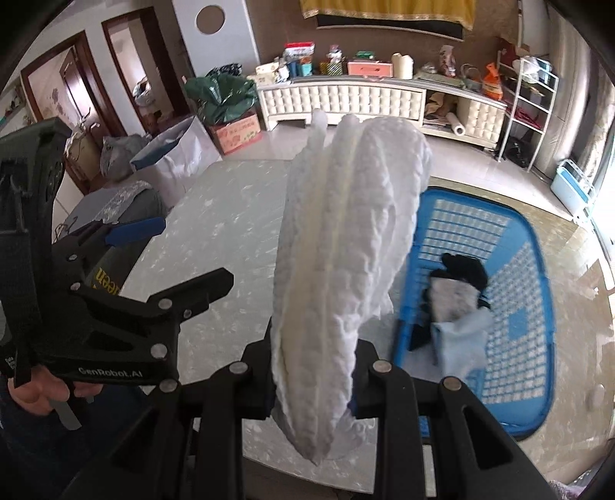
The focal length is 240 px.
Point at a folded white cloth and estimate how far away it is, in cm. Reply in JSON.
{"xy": [342, 269], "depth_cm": 7.1}
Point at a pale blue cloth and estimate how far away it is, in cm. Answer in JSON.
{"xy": [461, 339], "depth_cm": 18.2}
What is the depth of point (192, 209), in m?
0.500
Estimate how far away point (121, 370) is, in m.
0.066
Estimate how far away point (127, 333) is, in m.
0.079
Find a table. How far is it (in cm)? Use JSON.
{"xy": [215, 215], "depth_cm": 46.9}
